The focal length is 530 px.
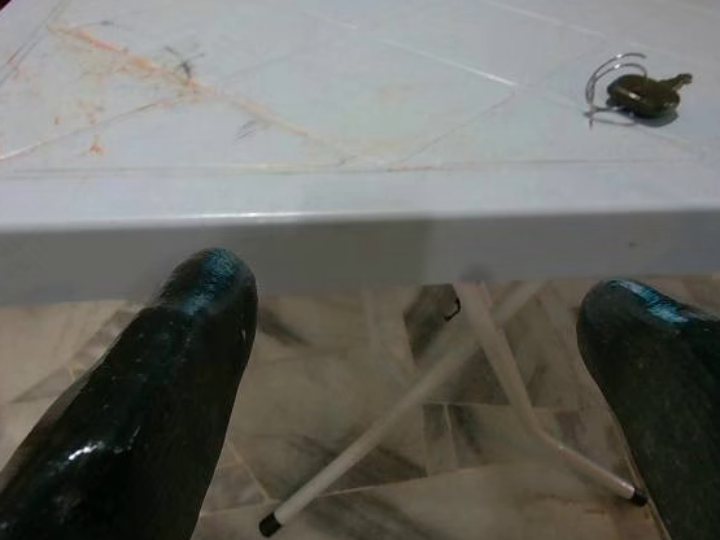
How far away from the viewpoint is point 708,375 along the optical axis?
2.62 inches

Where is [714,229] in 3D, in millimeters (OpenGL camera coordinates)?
(154, 18, -222)

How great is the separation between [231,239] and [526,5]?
30.6cm

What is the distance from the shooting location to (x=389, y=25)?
1.123ft

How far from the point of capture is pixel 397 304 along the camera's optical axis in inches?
43.25

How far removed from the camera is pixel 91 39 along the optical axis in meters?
0.313

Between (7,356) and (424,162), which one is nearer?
(424,162)

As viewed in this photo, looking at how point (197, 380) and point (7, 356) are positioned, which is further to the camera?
point (7, 356)

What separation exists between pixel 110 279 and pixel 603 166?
21.8 cm

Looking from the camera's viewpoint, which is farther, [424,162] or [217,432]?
[424,162]

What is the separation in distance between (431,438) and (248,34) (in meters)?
0.750

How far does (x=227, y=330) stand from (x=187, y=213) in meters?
0.135

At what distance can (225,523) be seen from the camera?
82.3 centimetres

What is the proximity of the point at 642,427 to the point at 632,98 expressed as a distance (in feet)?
0.780

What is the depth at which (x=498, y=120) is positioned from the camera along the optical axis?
0.860 ft

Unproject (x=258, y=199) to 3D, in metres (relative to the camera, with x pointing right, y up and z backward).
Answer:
(-0.041, 0.029, -0.215)

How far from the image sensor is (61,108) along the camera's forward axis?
10.19 inches

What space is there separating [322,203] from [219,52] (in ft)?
0.494

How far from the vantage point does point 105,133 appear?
0.803ft

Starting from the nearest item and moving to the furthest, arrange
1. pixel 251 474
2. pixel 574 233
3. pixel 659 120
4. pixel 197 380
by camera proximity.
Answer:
pixel 197 380 → pixel 574 233 → pixel 659 120 → pixel 251 474

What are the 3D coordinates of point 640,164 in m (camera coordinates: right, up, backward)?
(0.131, 0.049, -0.239)

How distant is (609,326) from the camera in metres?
0.092

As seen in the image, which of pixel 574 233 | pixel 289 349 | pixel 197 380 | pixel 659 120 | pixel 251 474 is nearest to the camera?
pixel 197 380
